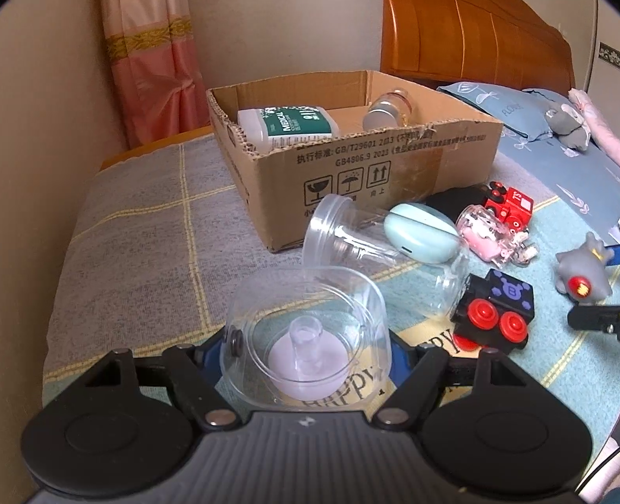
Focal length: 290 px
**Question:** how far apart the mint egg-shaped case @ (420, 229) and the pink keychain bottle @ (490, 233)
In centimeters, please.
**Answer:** Straight line: 5.9 centimeters.

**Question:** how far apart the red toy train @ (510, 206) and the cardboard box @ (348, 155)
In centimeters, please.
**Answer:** Straight line: 15.9 centimeters.

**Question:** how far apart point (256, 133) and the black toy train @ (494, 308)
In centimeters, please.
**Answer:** Straight line: 20.8 centimeters.

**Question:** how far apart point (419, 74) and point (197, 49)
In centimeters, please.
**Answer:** Straight line: 80.8 centimeters.

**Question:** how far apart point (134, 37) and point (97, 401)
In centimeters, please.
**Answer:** Straight line: 73.4 centimeters.

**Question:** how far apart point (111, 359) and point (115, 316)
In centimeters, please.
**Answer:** Straight line: 11.3 centimeters.

